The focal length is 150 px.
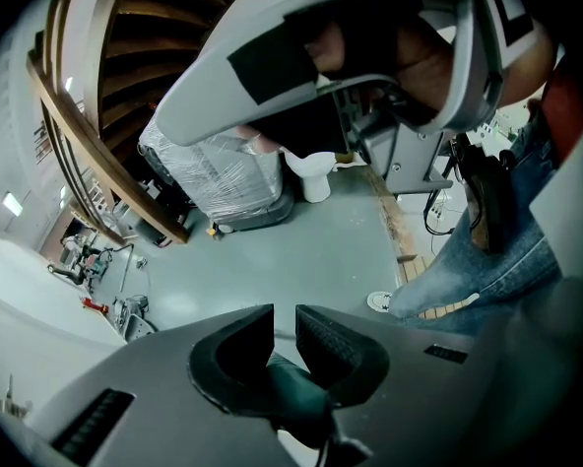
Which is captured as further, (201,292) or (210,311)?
(201,292)

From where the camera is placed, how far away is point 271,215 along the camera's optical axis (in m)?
1.336

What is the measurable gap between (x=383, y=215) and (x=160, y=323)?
99.05 inches

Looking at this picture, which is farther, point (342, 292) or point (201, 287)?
point (201, 287)

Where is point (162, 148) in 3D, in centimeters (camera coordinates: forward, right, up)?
(71.8, -85.1, 57.8)

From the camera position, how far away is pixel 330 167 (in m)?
1.170

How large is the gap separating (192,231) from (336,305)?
6.176 feet

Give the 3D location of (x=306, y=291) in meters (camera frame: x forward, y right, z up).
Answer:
(1.056, 0.115, -0.426)

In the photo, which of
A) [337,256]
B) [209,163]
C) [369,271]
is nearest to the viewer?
[209,163]

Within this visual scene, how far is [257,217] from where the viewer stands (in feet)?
4.380

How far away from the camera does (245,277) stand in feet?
4.022

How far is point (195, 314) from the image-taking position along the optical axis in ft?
3.652

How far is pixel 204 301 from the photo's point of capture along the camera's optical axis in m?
1.171

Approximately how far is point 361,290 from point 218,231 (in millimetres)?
1495

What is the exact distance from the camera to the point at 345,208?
4.572 ft

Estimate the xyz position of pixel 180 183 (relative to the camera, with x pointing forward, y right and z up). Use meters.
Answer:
(1.014, -0.906, 0.415)

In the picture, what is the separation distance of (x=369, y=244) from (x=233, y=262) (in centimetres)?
121.1

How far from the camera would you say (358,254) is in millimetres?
1114

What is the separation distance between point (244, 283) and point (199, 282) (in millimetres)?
529

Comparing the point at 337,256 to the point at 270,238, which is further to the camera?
the point at 270,238

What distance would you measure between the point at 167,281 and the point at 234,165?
1546 millimetres

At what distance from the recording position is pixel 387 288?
0.926 m

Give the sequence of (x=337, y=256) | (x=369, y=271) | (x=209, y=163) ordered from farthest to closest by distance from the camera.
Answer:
1. (x=337, y=256)
2. (x=369, y=271)
3. (x=209, y=163)
